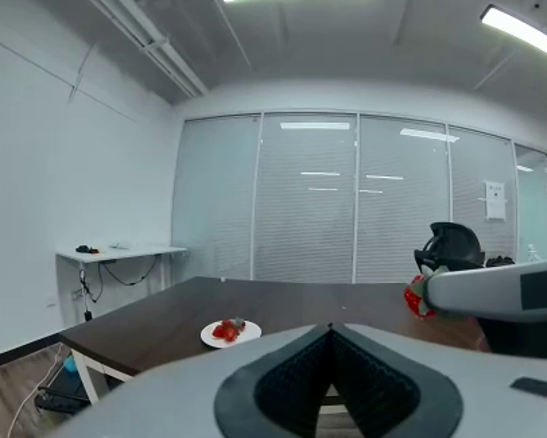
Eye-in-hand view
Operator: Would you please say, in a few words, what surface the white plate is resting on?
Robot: A dark brown tabletop
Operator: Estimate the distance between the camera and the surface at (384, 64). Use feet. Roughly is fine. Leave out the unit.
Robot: 6
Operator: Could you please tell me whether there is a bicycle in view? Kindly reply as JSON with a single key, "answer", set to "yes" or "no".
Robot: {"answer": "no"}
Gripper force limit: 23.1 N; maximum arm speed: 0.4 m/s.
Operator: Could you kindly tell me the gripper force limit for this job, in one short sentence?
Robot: The gripper force limit is 23.1 N.
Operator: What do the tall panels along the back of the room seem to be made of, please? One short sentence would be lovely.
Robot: They seem to be made of glass.
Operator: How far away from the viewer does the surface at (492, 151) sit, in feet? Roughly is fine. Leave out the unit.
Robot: 5
